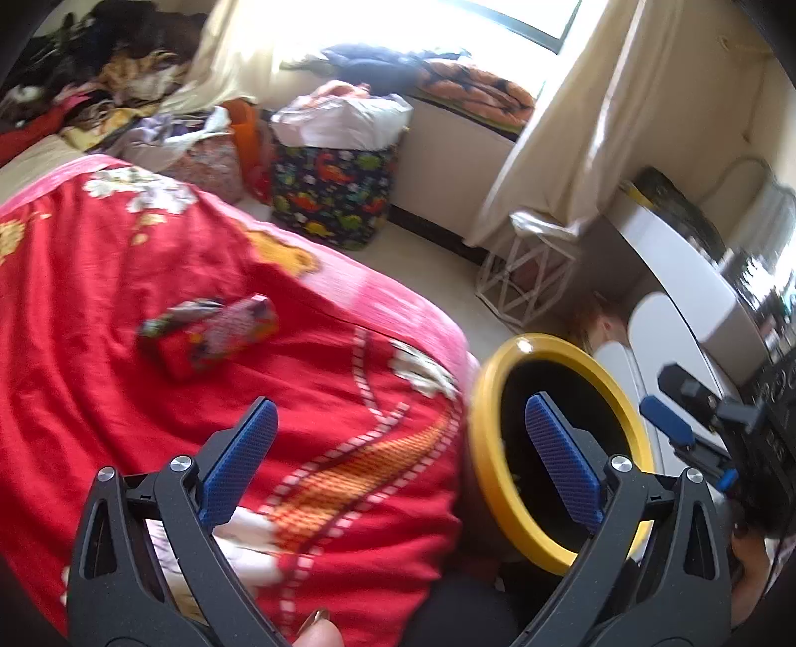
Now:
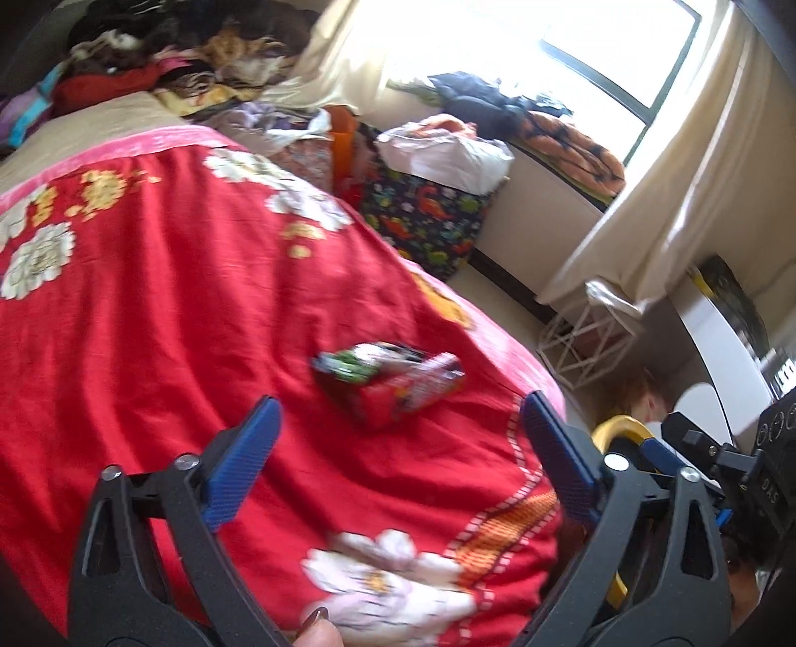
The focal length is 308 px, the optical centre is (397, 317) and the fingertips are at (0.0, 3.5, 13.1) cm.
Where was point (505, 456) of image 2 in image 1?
[348, 398]
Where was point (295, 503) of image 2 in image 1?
[112, 452]
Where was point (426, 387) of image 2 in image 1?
[223, 331]
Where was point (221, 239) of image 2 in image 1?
[83, 248]
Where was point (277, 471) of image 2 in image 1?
[97, 423]
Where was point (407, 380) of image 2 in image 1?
[204, 326]
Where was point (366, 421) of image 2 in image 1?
[170, 372]
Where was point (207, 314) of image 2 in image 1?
[64, 310]
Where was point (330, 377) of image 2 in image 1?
[145, 338]
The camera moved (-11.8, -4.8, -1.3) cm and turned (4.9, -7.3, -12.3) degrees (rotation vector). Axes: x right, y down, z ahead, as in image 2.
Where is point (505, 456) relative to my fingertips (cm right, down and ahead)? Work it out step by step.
Same point in image 1: (348, 398)
Lens distortion: too large to triangulate
Estimated depth: about 23.7 cm
Right of the camera: about 9.4 cm
Down from the camera: about 12.2 cm
From the fingertips = (right, down, depth) - fingertips = (9.4, 12.2, 23.7) - (0.0, 3.5, 13.1) = (9.4, 8.7, 10.6) cm
Between the fingers? no
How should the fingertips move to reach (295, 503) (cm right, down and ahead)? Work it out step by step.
Same point in image 1: (112, 452)
Lens distortion: too large to triangulate
Estimated depth: about 14.2 cm
Right of the camera: about -5.7 cm
Down from the camera: about 10.4 cm
From the fingertips = (right, down, depth) - fingertips = (-5.7, 10.4, 14.2) - (0.0, 3.5, 13.1) = (-5.7, 6.9, 1.1) cm
Between the fingers? no
